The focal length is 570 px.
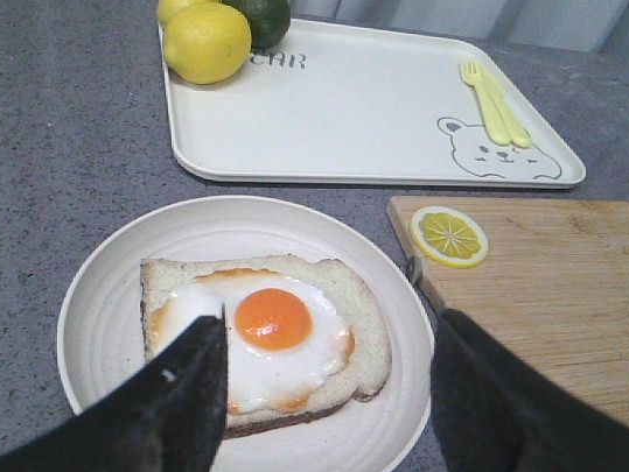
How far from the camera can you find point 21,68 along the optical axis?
462 millimetres

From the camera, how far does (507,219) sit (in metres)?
0.440

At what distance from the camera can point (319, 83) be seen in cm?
55.1

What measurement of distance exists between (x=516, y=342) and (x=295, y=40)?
40.0 cm

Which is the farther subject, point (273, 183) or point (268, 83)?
point (268, 83)

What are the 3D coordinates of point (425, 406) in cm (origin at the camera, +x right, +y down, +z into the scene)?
(5.7, 8.8, 29.8)

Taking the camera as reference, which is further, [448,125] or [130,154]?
[448,125]

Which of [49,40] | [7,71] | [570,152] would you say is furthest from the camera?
[570,152]

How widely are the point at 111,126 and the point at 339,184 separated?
178mm

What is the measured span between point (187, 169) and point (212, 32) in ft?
0.425

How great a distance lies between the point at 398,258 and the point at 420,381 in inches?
4.34

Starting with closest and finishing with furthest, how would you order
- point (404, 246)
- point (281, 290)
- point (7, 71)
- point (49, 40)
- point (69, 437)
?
1. point (69, 437)
2. point (281, 290)
3. point (404, 246)
4. point (7, 71)
5. point (49, 40)

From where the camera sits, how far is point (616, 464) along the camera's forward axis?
0.066m

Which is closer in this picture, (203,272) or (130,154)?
(203,272)

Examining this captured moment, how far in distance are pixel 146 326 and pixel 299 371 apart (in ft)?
0.267

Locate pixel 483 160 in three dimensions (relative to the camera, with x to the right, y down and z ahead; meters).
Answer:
(0.155, -0.070, 0.520)

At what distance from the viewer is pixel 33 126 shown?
0.416 m

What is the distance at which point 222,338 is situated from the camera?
4.22 inches

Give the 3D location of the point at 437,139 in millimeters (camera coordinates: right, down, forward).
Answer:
(114, -90, 528)

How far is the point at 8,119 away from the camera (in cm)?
41.5

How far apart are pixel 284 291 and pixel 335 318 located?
0.109 feet

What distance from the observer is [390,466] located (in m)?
0.267

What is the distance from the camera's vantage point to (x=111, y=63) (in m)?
0.496
